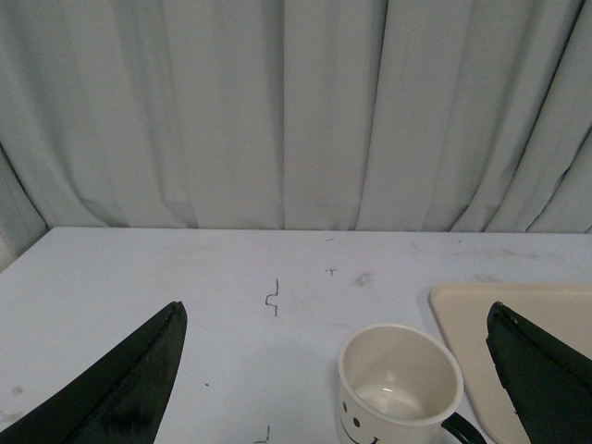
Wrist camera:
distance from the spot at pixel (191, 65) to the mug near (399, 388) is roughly four hundred thirty-three millimetres
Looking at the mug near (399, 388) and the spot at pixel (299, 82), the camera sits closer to the mug near (399, 388).
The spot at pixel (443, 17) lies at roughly four hundred fifteen millimetres from the camera.
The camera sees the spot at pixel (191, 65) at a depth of four hundred forty-eight millimetres.
